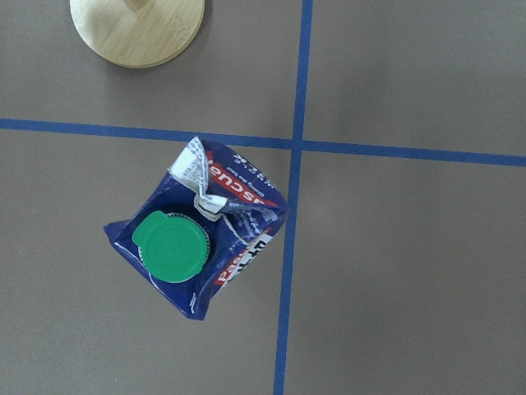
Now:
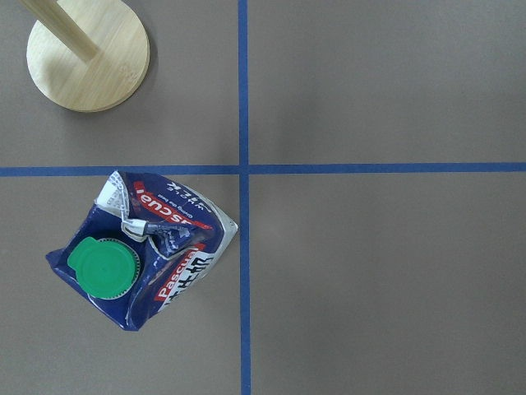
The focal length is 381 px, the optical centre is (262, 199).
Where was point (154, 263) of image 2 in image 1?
[231, 247]
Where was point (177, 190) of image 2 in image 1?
[244, 163]
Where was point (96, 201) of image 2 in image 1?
[170, 170]
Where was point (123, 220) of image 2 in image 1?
[201, 196]
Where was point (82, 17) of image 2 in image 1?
out of view
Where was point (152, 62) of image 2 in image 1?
[206, 16]
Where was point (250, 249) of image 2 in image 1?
[296, 231]
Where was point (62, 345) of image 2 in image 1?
[91, 313]
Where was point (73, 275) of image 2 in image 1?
[135, 252]
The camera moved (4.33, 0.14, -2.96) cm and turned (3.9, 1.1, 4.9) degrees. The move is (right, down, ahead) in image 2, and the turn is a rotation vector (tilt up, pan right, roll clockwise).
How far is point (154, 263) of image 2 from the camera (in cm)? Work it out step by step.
In image 1: (231, 247)
Lens distortion: small
Without the rotation = (231, 247) rotated by (-3.9, -1.1, -4.9) degrees = (229, 277)
Shift in x = 229 - 154 = 75 px
Pixels from centre = 229 - 262 = -33 px
Depth = (focal length × move right - pixels from centre × move ahead) / shift = (381 × 4.33 - (-33) × (-2.96)) / 75 = (1649.73 - 97.68) / 75 = 1552.05 / 75 = 20.7 cm
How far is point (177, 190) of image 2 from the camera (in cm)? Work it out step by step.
In image 1: (244, 163)
Lens distortion: small
Without the rotation = (244, 163) rotated by (-3.9, -1.1, -4.9) degrees = (235, 191)
Shift in x = 235 - 177 = 58 px
Pixels from centre = 235 - 262 = -27 px
Depth = (focal length × move right - pixels from centre × move ahead) / shift = (381 × 4.33 - (-27) × (-2.96)) / 58 = (1649.73 - 79.92) / 58 = 1569.81 / 58 = 27.1 cm
